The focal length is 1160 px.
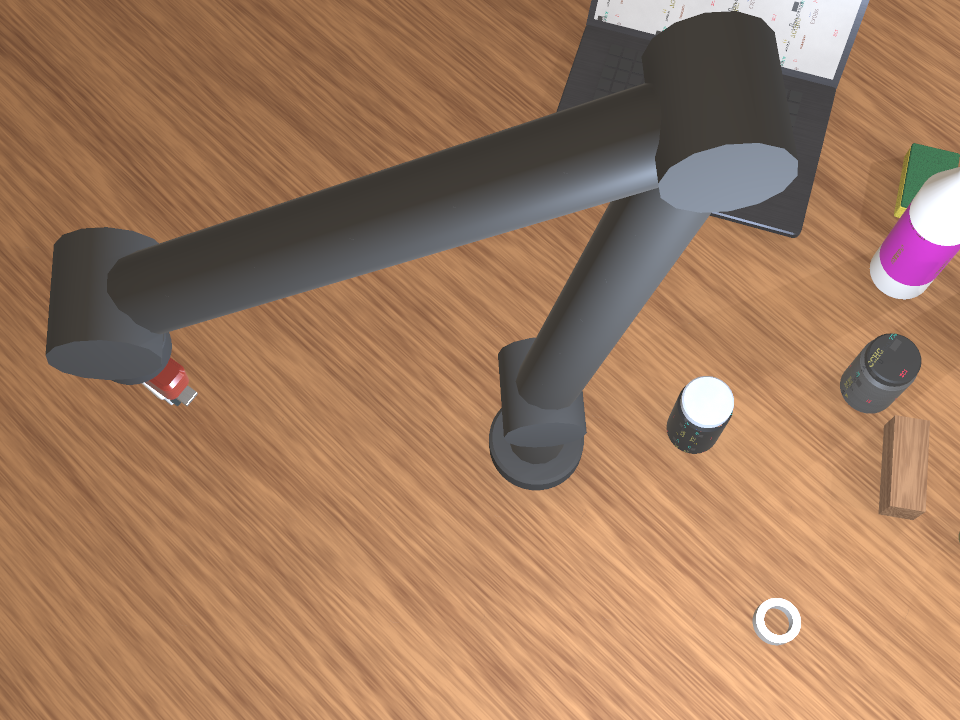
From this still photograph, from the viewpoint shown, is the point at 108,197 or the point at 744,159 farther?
the point at 108,197

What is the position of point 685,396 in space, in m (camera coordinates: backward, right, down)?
(-1.284, 0.228, 0.040)

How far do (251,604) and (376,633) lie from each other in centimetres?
14.8

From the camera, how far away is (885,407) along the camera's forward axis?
137.5 cm

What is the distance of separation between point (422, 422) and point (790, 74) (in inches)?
26.87

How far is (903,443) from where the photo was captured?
4.383 feet

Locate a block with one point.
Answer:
(904, 467)

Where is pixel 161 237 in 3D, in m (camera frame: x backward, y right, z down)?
(-1.488, -0.410, -0.158)

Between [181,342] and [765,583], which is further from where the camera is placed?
[181,342]

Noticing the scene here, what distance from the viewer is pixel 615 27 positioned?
1.573 meters

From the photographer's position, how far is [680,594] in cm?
132.0

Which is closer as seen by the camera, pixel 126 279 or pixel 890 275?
pixel 126 279

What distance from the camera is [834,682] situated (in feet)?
4.212

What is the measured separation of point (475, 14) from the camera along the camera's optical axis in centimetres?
160.4

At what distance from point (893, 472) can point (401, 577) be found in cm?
57.6

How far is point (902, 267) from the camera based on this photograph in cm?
138.0

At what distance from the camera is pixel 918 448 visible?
1334 millimetres

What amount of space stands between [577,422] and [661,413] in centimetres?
26.3
